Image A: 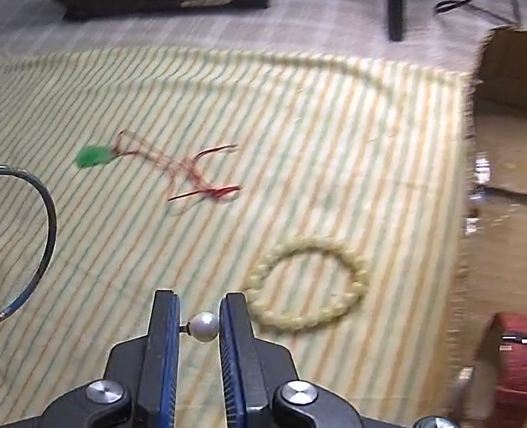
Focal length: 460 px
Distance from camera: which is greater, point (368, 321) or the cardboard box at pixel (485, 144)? the cardboard box at pixel (485, 144)
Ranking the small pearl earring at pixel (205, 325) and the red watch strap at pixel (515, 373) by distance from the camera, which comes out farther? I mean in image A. the red watch strap
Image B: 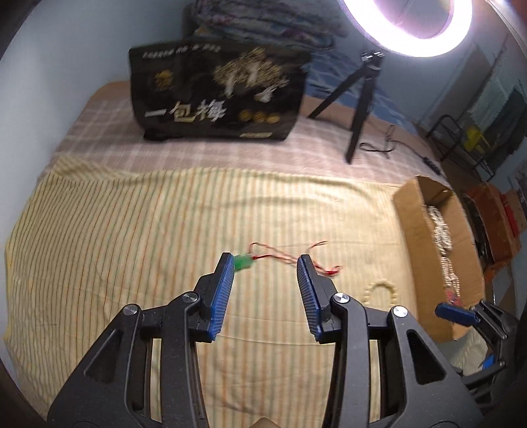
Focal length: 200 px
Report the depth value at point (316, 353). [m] 0.163 m
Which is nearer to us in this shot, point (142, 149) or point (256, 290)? point (256, 290)
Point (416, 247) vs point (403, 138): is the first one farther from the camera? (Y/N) N
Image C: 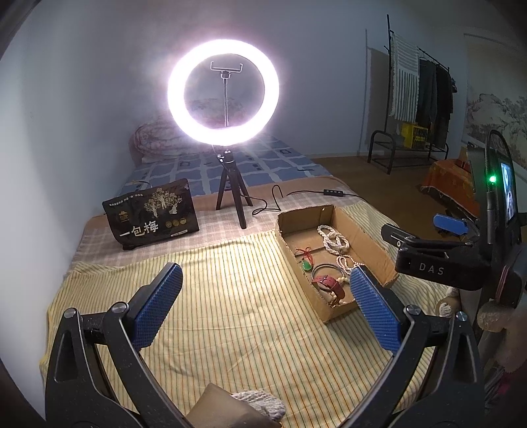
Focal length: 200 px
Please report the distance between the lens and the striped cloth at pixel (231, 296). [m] 0.351 m
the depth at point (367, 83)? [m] 1.728 m
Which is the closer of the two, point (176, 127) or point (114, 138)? point (114, 138)
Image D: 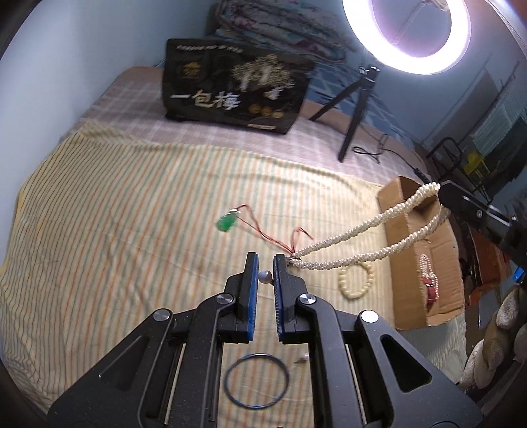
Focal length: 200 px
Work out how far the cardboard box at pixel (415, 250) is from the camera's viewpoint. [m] 0.220 m
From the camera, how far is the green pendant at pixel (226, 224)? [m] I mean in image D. 0.238 m
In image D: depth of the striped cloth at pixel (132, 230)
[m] 0.194 m
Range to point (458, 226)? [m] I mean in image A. 0.251 m
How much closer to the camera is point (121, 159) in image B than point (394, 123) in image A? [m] 0.067 m
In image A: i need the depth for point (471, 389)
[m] 0.198 m
